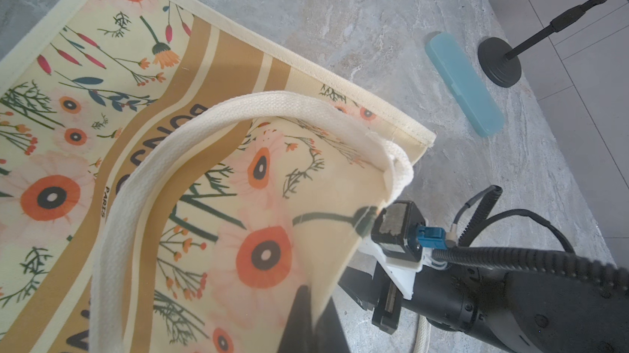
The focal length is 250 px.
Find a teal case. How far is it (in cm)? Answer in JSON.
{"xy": [449, 60], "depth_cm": 50.9}
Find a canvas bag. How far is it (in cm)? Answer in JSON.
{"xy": [135, 57], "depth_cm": 29.0}
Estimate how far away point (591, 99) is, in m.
0.547
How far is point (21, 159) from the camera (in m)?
0.246
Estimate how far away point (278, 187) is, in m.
0.144
